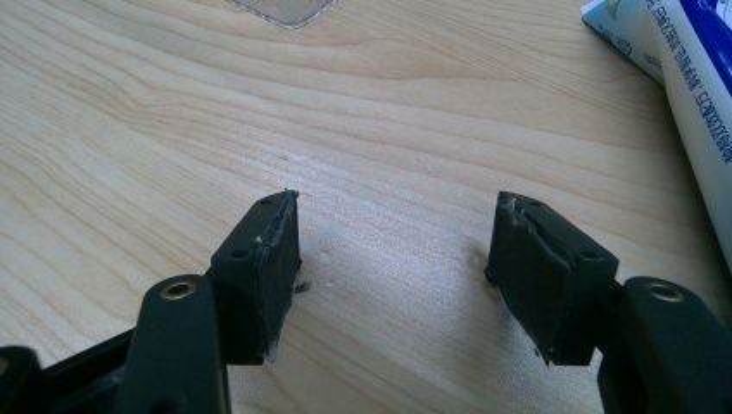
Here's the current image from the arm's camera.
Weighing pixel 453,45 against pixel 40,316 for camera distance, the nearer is pixel 40,316.
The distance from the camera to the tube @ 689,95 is 4.2 inches.
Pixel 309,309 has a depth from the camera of 4.0 inches.
